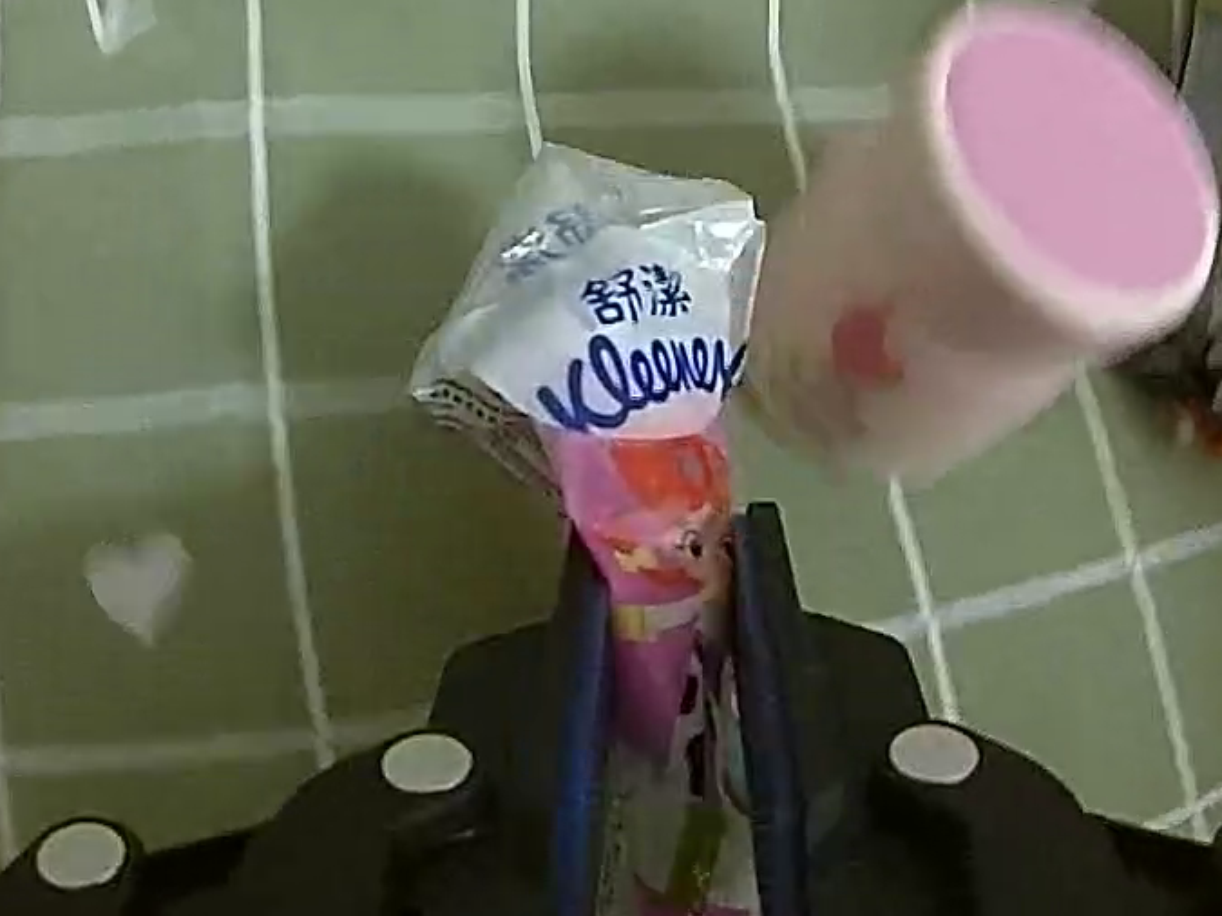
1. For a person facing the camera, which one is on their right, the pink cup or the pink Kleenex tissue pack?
The pink Kleenex tissue pack.
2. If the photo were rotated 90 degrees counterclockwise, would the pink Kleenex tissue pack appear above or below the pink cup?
Below.
